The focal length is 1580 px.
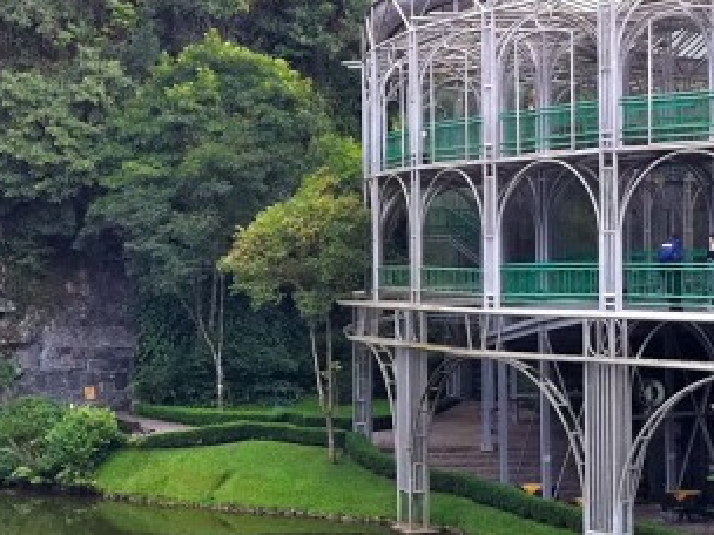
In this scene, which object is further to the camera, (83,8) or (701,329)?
(83,8)

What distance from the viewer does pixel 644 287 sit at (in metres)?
27.3

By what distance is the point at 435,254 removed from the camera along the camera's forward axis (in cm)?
3915

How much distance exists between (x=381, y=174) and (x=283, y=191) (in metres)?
9.41

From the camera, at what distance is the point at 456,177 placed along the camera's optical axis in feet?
110

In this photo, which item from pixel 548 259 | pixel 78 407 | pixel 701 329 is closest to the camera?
pixel 701 329

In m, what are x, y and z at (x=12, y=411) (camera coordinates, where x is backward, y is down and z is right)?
(-41.16, 3.85, -9.13)

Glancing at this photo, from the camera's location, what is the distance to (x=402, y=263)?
37.2 m

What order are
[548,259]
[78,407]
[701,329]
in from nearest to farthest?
[701,329]
[548,259]
[78,407]

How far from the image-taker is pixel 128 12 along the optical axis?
47.6 metres

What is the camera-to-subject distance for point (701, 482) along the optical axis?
31.2 meters

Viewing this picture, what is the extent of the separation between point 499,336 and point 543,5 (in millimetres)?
6142

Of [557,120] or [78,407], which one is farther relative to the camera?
[78,407]

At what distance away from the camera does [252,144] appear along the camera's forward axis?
138 ft

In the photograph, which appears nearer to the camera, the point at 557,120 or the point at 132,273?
the point at 557,120

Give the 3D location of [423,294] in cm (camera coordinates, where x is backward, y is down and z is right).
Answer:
(-3336, 57, 137)

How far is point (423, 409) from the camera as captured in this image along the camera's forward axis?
32.1 m

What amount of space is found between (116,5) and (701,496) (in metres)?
25.0

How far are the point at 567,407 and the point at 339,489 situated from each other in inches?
307

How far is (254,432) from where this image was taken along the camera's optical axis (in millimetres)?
38520

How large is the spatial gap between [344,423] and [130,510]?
5925 mm

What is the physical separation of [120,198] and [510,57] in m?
12.8

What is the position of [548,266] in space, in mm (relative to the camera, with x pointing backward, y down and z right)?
(-28456, -14, 3333)
